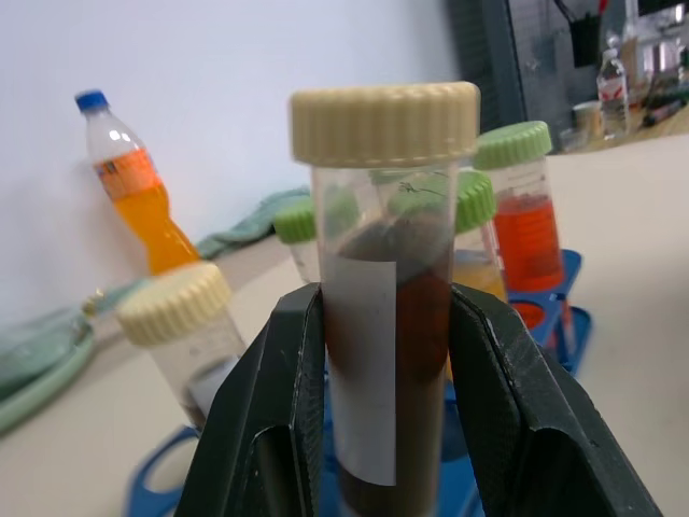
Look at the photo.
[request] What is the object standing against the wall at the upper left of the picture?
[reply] A bottle of orange drink
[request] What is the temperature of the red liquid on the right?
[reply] The photo can't show how warm or cold the red liquid is.
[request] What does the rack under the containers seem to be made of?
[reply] It seems to be made of blue plastic.
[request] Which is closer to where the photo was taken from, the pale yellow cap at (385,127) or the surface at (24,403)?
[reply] The pale yellow cap at (385,127)
